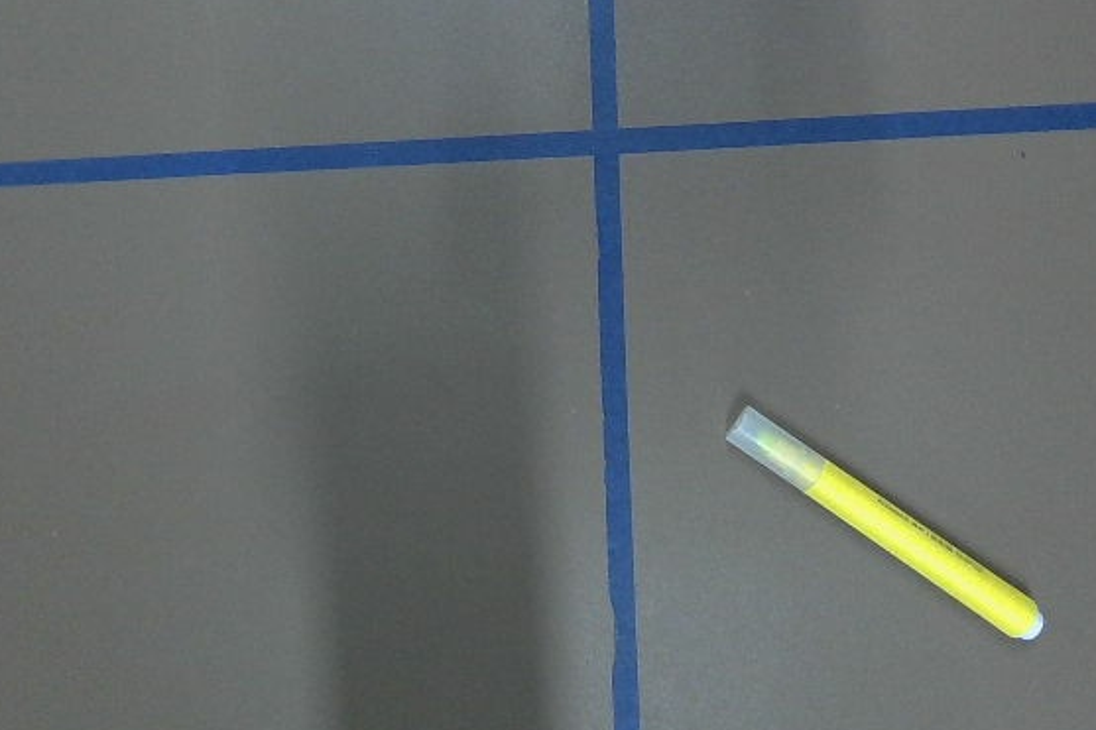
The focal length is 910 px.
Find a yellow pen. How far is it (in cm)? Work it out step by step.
Position in the image: (880, 520)
Edges: (736, 419), (1039, 631)
Apparent span = √((1039 − 736)² + (631 − 419)²) = 370 px
Real span ≈ 13.6 cm
Distance = focal length × real span ÷ apparent span = 910 × 13.6 ÷ 370 = 33.4 cm
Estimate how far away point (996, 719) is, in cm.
34.6
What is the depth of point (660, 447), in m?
0.356
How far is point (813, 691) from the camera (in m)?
0.351
